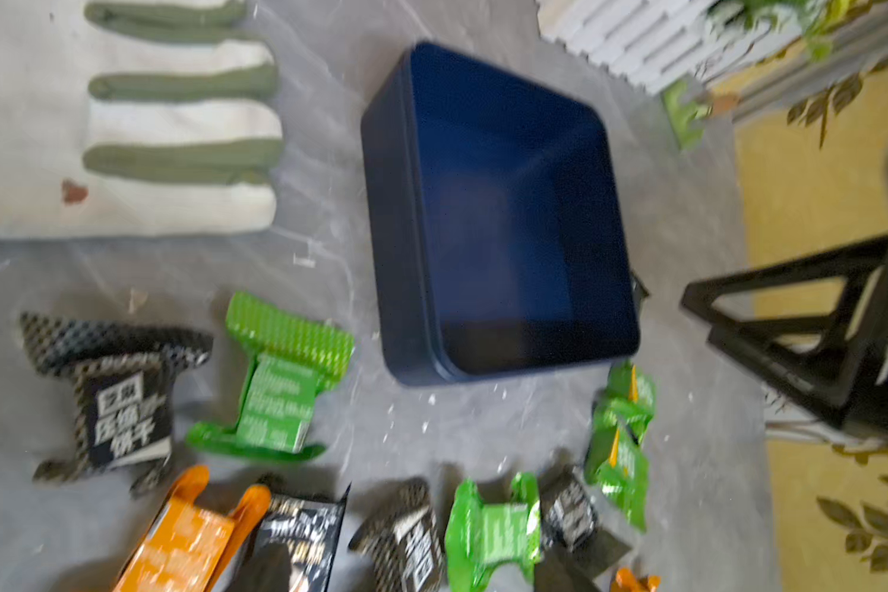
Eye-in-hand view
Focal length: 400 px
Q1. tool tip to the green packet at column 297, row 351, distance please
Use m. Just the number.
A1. 0.148

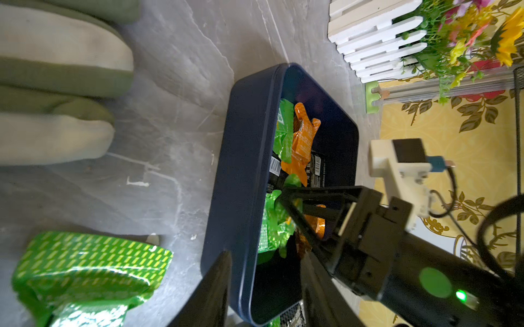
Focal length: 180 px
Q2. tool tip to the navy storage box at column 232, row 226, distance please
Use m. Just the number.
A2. 0.048

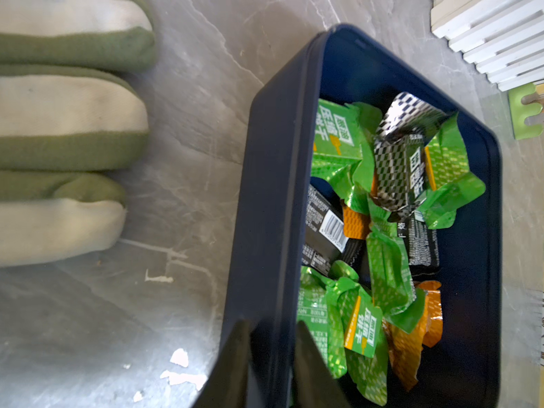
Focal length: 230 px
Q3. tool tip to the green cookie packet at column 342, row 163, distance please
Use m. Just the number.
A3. 0.093

